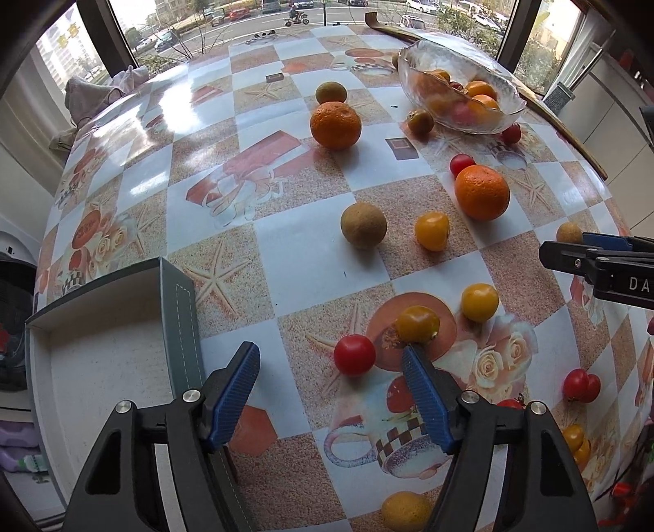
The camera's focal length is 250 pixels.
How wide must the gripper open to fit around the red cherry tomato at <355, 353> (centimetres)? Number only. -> 2
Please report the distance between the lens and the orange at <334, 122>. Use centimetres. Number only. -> 14
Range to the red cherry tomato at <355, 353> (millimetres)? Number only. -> 110
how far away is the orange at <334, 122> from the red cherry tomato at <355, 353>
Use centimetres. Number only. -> 14
